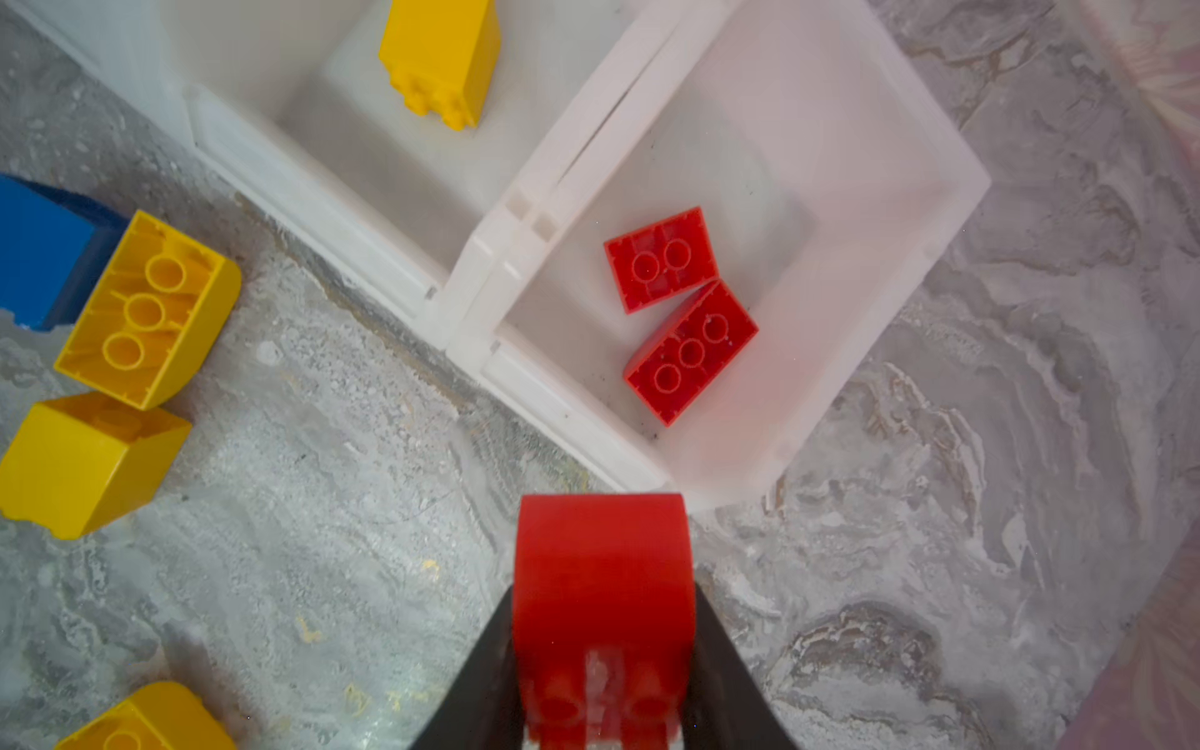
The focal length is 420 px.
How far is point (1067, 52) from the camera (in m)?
0.25
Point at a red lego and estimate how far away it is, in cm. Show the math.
Position in the image: (602, 576)
Endpoints: (512, 622), (695, 622)
Size in the image = 695 - 512 = 183 px
Real size ≈ 3.1 cm
Depth = focal length × real size / size in the image = 420 × 3.1 / 183 = 7.1 cm
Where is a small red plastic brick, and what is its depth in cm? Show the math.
Position in the image: (660, 259)
Endpoints: (614, 279), (710, 242)
Size in the image = √((710 - 614)² + (279 - 242)²) = 103 px
Real size ≈ 4.7 cm
Depth = focal length × real size / size in the image = 420 × 4.7 / 103 = 19.2 cm
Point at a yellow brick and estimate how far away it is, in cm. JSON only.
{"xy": [439, 50], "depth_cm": 15.6}
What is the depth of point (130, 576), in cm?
18.8
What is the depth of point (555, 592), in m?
0.07
